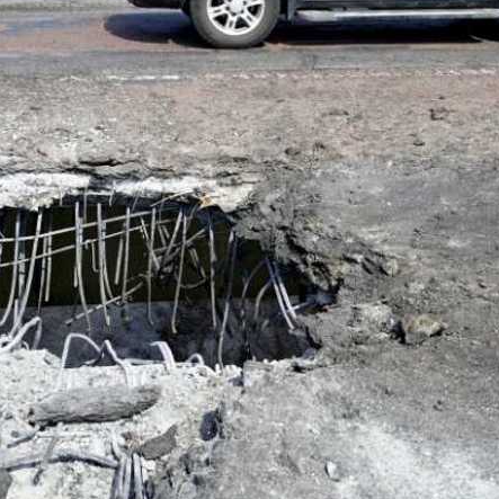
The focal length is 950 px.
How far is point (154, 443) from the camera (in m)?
3.507
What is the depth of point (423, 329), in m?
4.105
